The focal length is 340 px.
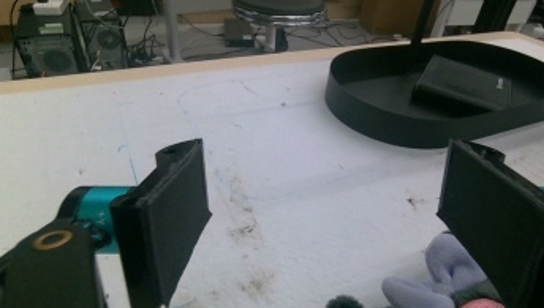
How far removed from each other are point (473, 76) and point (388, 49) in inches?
4.07

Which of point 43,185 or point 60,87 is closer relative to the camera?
point 43,185

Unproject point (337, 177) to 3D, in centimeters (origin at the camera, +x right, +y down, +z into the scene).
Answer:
(4.9, 1.8, 25.4)

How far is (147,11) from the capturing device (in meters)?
2.365

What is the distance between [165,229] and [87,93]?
30.2cm

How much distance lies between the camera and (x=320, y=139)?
293 millimetres

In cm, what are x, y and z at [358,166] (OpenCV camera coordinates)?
(6.8, 1.0, 26.5)

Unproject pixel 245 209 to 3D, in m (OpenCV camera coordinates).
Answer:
(-0.017, 0.036, 0.225)

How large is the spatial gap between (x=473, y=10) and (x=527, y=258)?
248.8 centimetres

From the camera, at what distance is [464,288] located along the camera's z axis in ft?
0.430

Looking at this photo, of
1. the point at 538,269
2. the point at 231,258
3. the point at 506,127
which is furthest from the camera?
the point at 506,127

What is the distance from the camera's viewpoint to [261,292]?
17.8 centimetres

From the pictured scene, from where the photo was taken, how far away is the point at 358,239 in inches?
8.22

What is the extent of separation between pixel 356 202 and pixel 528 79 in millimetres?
341

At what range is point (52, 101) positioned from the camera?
1.044ft

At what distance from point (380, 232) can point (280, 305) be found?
0.264 ft

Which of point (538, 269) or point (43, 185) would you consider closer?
point (538, 269)

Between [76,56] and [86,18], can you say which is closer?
[76,56]

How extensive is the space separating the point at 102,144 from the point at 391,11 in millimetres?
2619

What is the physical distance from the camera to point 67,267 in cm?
5.8

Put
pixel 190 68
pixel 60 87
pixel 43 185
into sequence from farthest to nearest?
1. pixel 190 68
2. pixel 60 87
3. pixel 43 185

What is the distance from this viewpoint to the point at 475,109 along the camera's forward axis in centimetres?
33.1

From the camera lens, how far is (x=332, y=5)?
263.8cm
